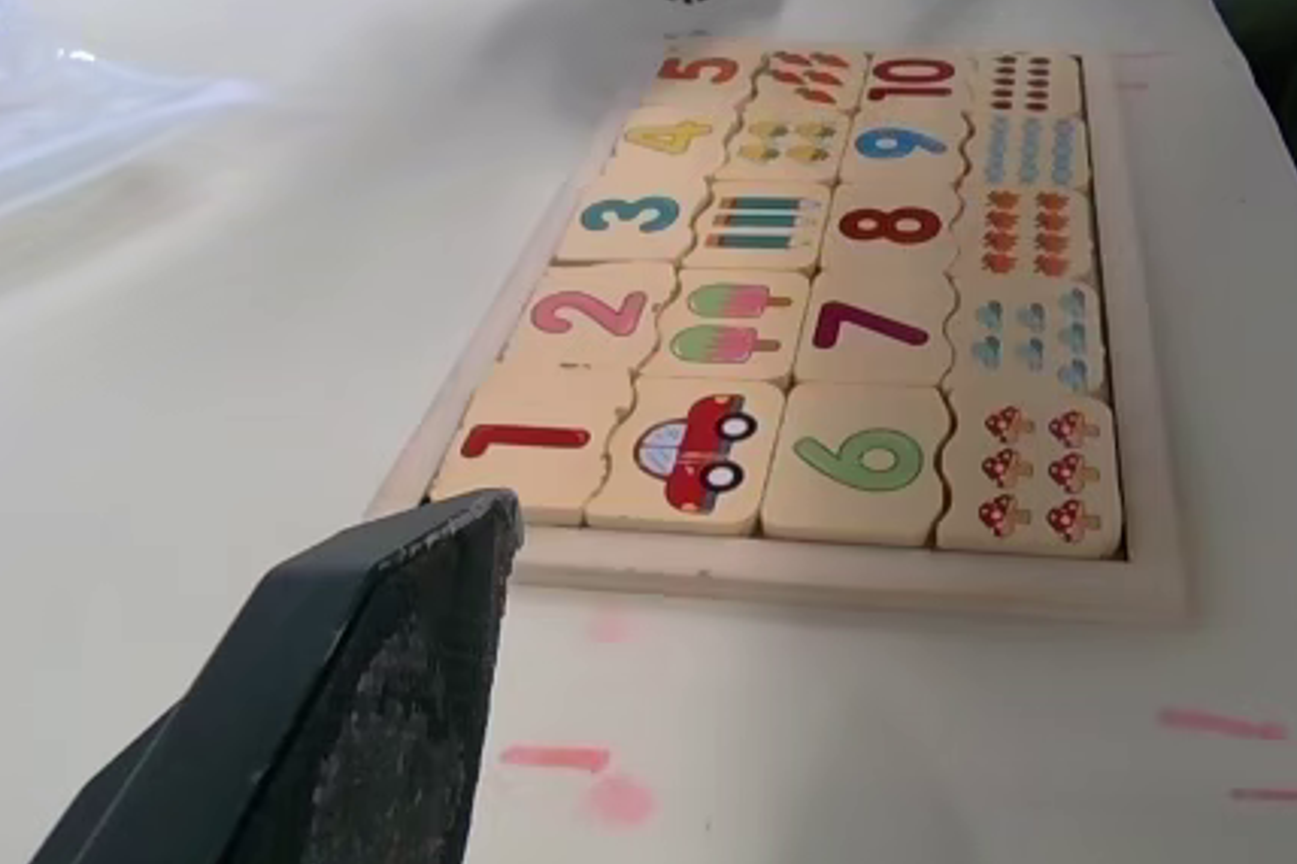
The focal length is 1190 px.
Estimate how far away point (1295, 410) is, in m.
0.207
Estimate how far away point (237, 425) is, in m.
0.213
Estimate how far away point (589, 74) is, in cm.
33.0
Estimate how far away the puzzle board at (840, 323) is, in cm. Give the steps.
Real size ≈ 12.6 cm
Edge pixels: (497, 305), (1150, 340)
Apparent size = √((1150 − 497)² + (340 − 305)²) = 654 px
Depth = focal length × real size ÷ apparent size = 1190 × 12.6 ÷ 654 = 22.9 cm
